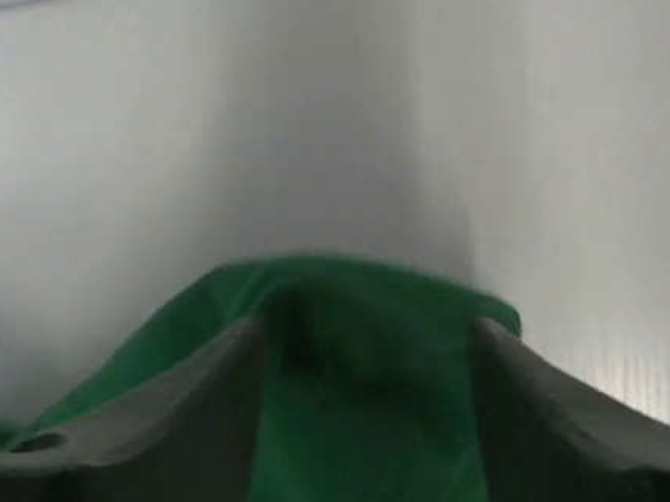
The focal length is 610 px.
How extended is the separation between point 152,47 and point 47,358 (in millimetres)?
253

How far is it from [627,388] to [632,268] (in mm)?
74

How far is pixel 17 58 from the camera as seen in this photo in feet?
1.672

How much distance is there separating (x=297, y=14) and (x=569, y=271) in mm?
269

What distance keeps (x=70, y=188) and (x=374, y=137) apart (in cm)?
24.3

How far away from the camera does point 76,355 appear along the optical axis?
1.520 ft

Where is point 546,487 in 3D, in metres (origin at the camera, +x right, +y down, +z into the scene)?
(0.030, 0.033, 0.084)

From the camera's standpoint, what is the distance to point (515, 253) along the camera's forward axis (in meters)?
0.389

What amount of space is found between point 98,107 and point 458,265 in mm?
306

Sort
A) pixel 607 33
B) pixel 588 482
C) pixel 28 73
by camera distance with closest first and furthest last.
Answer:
pixel 588 482
pixel 607 33
pixel 28 73

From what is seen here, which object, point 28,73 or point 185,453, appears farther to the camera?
point 28,73

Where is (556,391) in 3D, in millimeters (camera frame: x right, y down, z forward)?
(34, 22, 93)

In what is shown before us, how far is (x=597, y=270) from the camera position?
1.229 ft

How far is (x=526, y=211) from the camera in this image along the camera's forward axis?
0.391 m

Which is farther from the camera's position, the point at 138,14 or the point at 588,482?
the point at 138,14

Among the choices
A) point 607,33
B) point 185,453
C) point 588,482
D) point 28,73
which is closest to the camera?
point 588,482

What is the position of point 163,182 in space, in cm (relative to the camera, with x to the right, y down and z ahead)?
(-12.9, -5.3, 46.4)

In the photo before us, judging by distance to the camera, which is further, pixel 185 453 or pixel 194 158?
pixel 194 158

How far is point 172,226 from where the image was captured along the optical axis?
0.457 meters

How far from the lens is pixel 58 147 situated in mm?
491

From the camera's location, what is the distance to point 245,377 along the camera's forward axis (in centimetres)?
12.8

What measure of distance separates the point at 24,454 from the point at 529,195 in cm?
36.5

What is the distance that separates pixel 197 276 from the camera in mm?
447
